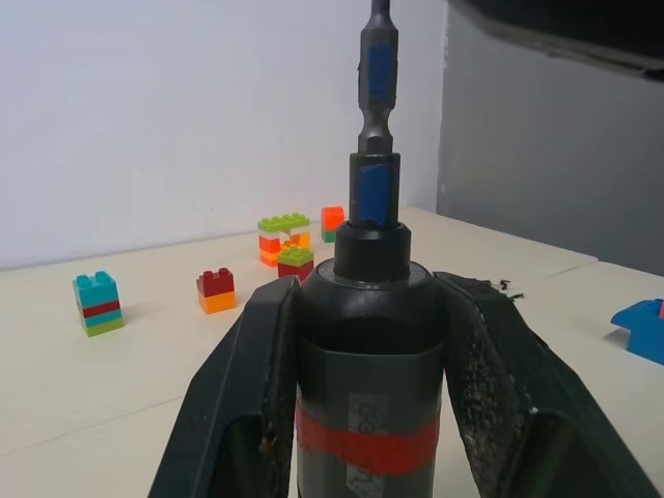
<question>At what distance from the camera does pixel (358, 429) appear in centimeters? Number only.</question>
<answer>8.5</answer>
<question>How far away does the electric screwdriver at pixel (363, 342) sit from the point where this was shot in centimeters? Number only.</question>
<answer>8.1</answer>
<question>Please report the distance between the lens and pixel (317, 285). (in centimeters) Number only.</question>
<answer>8.9</answer>
